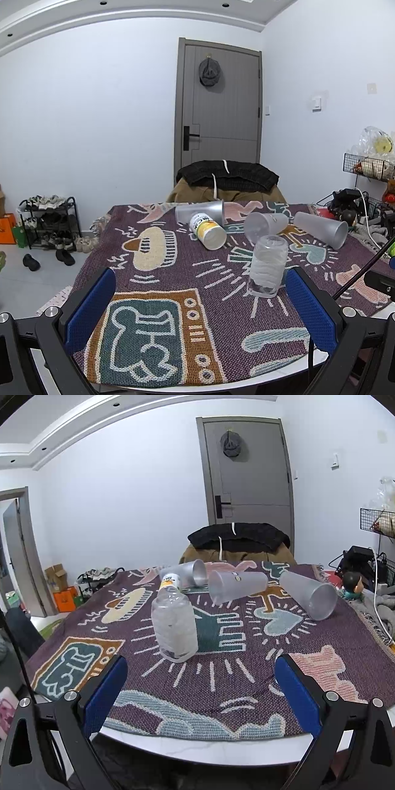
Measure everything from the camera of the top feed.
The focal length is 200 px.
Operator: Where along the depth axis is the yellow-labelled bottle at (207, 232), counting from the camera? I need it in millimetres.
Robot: 475 mm
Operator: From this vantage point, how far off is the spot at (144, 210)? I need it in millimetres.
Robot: 682 mm
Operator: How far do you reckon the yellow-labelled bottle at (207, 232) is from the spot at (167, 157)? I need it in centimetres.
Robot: 151.0 cm
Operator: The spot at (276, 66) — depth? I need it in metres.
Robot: 1.507 m
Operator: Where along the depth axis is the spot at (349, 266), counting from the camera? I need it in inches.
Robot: 14.9 in
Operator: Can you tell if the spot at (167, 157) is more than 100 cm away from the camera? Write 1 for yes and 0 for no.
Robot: 1
